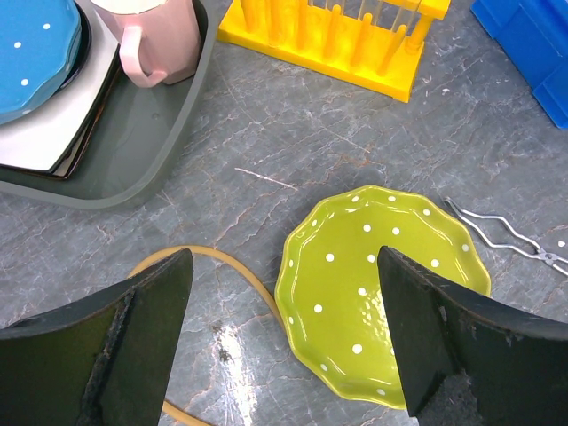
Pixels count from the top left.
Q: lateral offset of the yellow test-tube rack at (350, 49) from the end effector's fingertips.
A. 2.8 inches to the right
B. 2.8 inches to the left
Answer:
A
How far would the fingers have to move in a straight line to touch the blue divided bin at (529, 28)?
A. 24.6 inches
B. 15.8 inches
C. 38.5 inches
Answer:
B
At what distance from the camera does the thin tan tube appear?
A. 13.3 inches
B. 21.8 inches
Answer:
A
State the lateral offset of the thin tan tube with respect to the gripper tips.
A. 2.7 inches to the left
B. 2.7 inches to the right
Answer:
A
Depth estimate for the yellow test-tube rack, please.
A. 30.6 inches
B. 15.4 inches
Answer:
B
